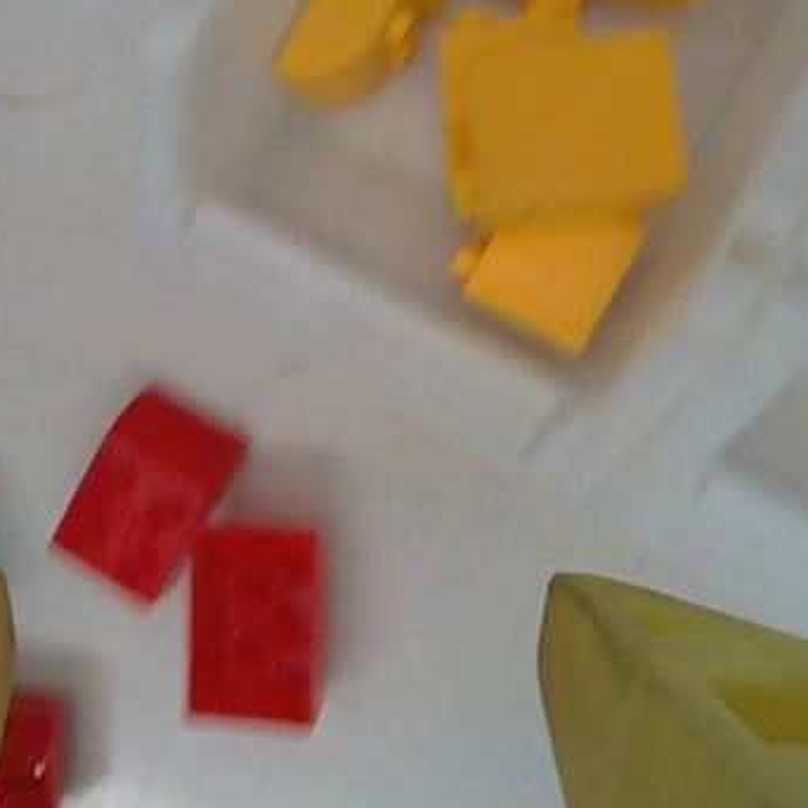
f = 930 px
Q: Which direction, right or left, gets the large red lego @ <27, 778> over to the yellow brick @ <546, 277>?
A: Right.
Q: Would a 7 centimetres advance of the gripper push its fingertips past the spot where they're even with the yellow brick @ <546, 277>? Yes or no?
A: No.
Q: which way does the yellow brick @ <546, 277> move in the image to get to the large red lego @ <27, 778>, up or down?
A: Down.
